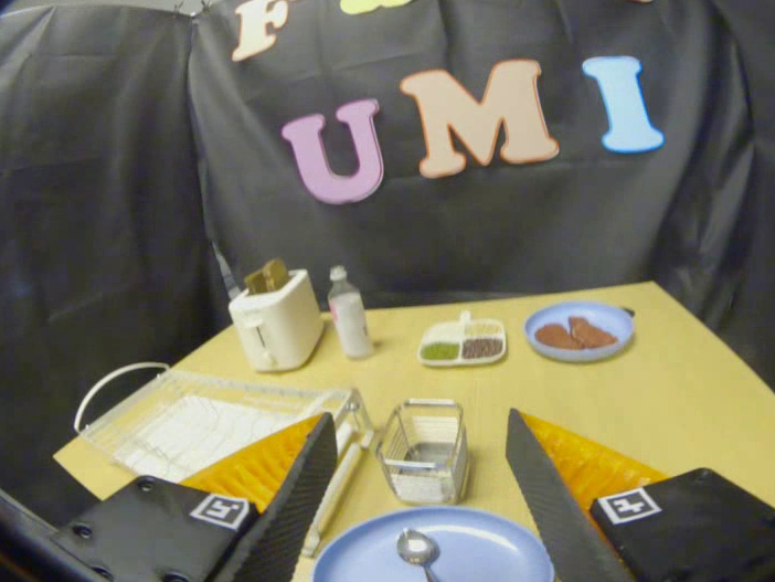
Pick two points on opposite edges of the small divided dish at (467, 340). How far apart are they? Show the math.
Actual size: about 15.7 cm
Edge pixels: (422, 339), (506, 339)
Size in the image = 506 - 422 = 84 px
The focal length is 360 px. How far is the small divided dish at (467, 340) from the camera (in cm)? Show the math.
Distance = focal length * actual size / size in the image = 360 * 15.7 / 84 = 67.3 cm
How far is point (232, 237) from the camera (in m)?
1.14
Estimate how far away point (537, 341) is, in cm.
58.3
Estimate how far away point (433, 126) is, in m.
0.86
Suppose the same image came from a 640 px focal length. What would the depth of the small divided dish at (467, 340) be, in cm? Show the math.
Distance = focal length * actual size / size in the image = 640 * 15.7 / 84 = 119.6 cm
